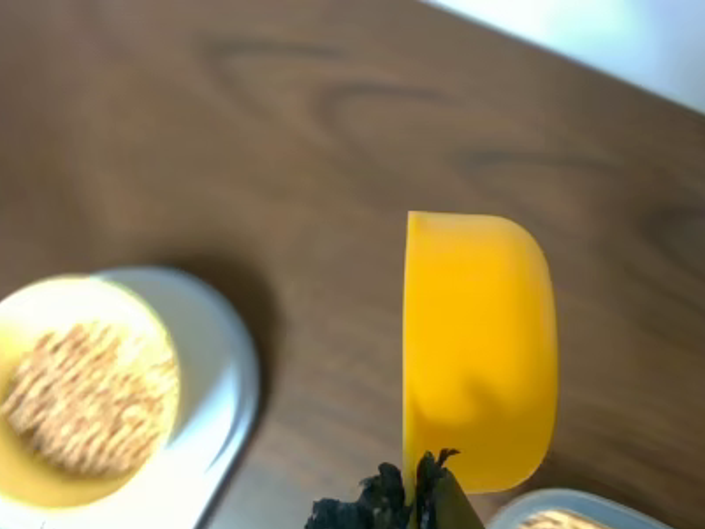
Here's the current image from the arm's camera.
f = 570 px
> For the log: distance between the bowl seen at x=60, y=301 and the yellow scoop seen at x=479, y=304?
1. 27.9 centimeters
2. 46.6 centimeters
1
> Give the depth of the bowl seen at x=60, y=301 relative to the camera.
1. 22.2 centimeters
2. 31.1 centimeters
2
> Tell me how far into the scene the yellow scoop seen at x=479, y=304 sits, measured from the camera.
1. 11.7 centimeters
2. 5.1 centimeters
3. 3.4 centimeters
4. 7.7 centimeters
1
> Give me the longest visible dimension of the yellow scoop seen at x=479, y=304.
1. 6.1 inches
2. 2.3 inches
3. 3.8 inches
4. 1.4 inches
2
